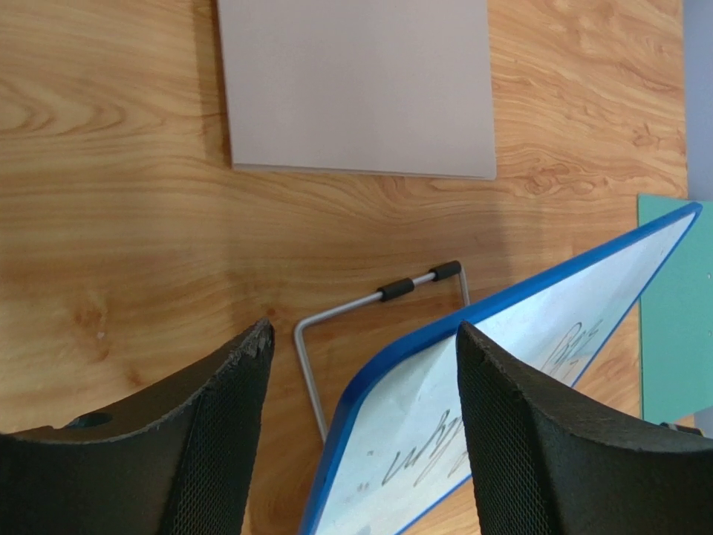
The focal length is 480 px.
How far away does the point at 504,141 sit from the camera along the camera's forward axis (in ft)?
1.367

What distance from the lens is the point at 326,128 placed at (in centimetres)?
28.8

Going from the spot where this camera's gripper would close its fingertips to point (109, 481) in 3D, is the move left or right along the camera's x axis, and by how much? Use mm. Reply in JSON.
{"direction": "left", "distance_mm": 31}

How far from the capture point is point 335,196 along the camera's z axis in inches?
12.00

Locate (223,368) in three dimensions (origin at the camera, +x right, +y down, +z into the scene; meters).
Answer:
(-0.029, 0.022, 0.105)

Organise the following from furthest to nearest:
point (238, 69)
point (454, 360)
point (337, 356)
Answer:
point (337, 356)
point (238, 69)
point (454, 360)

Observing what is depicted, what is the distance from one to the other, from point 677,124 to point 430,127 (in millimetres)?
527

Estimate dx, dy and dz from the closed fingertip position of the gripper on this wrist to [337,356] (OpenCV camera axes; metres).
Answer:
(-0.014, 0.036, 0.156)

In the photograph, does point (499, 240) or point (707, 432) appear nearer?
point (499, 240)

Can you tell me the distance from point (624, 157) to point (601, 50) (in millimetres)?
125

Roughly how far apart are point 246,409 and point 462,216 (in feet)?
0.969

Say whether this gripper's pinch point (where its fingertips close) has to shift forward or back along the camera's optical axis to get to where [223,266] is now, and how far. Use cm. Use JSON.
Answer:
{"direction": "forward", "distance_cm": 11.0}

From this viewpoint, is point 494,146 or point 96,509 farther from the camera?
point 494,146

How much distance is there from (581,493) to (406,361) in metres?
0.081

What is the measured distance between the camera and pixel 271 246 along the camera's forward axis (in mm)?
277

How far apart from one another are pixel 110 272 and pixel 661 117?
0.700m

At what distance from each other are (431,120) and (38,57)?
9.42 inches

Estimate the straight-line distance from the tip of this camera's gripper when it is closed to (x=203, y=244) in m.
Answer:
0.136

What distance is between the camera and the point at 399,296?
1.107 ft

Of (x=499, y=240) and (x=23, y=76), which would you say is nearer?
(x=23, y=76)

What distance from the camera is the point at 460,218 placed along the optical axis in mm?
379

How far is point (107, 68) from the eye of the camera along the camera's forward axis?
225 millimetres

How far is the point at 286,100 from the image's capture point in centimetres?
26.9

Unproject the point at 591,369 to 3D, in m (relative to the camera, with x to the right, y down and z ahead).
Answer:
(0.253, 0.110, 0.510)

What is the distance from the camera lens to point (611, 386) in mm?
539

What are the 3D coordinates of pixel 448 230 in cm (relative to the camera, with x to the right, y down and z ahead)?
(7.1, -2.8, 37.1)

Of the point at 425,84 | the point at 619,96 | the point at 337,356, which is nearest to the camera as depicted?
the point at 337,356
